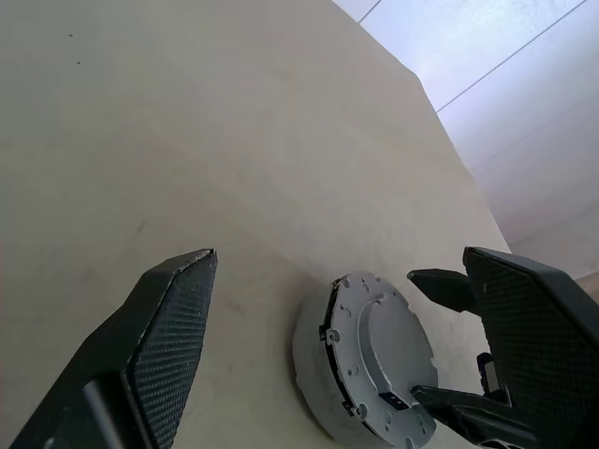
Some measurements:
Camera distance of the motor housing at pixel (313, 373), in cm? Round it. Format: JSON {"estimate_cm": 18}
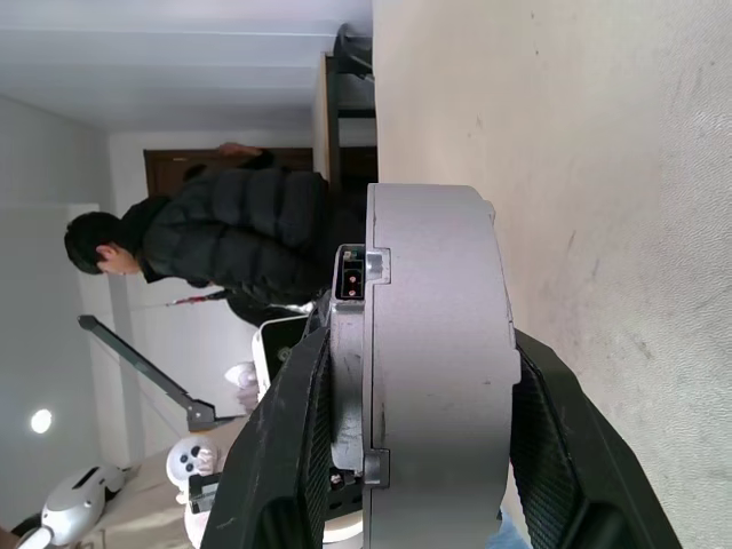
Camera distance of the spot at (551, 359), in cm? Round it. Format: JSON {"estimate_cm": 8}
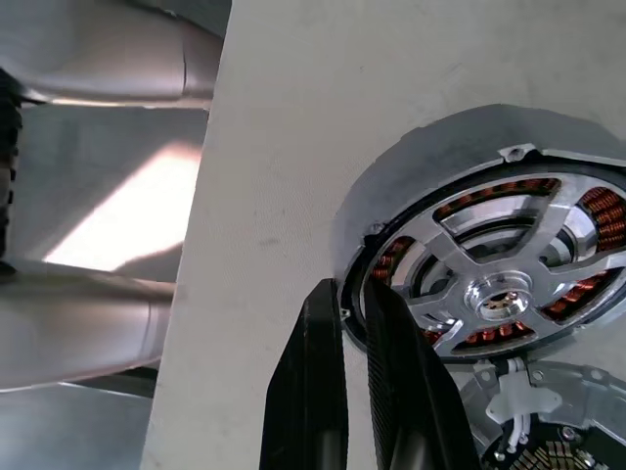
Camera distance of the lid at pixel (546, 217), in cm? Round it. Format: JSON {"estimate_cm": 9}
